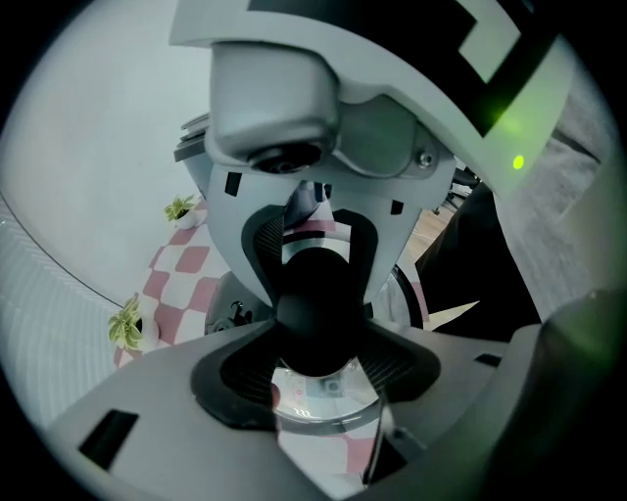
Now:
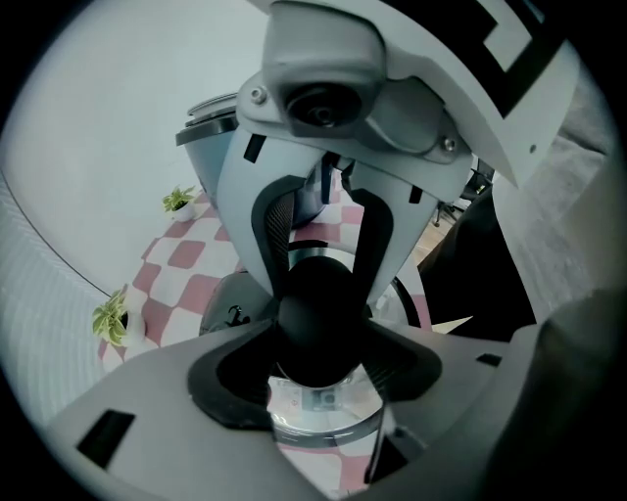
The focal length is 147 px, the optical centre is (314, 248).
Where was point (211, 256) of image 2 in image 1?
[216, 259]
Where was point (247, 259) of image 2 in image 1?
moved
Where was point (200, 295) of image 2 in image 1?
[208, 296]
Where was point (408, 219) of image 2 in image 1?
moved
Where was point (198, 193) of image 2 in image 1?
[198, 200]
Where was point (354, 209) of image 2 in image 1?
hidden
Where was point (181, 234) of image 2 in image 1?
[185, 241]
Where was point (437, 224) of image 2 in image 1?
[437, 212]
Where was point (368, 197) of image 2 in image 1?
moved
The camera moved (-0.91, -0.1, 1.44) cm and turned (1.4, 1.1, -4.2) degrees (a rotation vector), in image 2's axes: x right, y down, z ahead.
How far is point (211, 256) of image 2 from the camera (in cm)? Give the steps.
Same point in image 1: (216, 259)
Lens distortion: too large to triangulate
Depth ≈ 23.7 cm
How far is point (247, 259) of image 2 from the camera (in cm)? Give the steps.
Same point in image 1: it moved, so can't triangulate
Depth ≈ 10.5 cm
